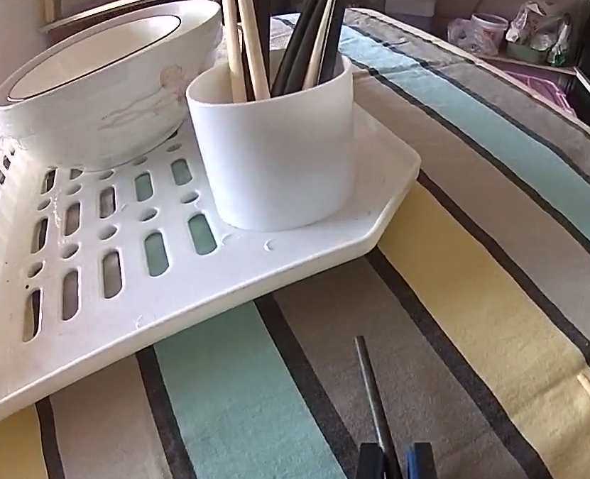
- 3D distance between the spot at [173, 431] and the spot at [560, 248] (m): 0.189
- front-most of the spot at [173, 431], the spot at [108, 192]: spot at [173, 431]
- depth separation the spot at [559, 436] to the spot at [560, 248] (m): 0.067
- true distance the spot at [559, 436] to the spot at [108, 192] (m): 0.258
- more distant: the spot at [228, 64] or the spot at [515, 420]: spot at [228, 64]
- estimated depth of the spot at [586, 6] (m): 1.107
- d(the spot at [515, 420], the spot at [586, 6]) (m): 1.595
